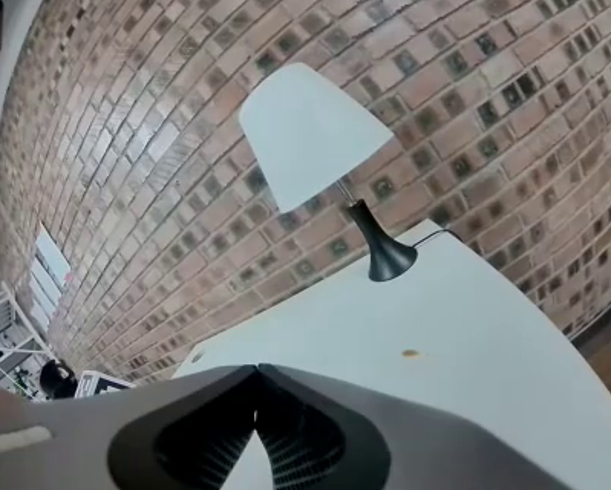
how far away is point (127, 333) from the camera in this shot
roughly 31.4 inches
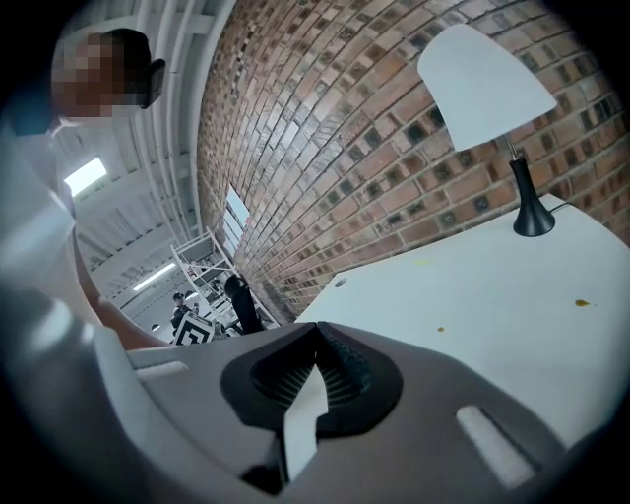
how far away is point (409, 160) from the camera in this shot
roughly 12.7 inches
